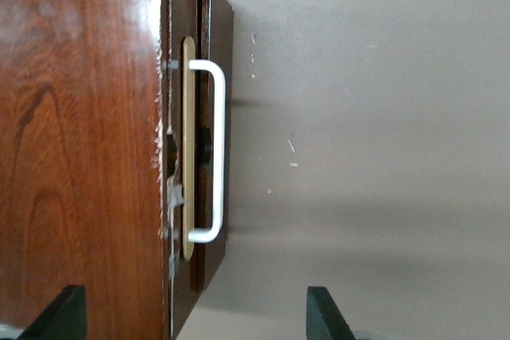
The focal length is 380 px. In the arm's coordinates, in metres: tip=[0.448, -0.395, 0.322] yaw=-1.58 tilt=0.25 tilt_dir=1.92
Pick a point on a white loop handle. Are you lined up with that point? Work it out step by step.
White loop handle: at (199, 235)
Where the gripper would land: (273, 155)
Error right in the image ≈ -0.053 m
Error up in the image ≈ -0.045 m
Image right, in the arm's axes = (cos(yaw), sin(yaw)) = (cos(-1.58), sin(-1.58)) = (-0.009, -1.000)
Image up, in the arm's axes = (-sin(yaw), cos(yaw)) = (1.000, -0.009)
Move = error right × image right + error up × image up = -0.053 × (-0.009, -1.000) + (-0.045) × (1.000, -0.009) = (-0.045, 0.053) m
Target = tip + move = (0.448, -0.395) + (-0.045, 0.053) = (0.403, -0.342) m
Distance to move = √((-0.045)² + 0.053²) = 0.070 m
Lined up (within 0.02 m)? 0.070 ≥ 0.02, so no
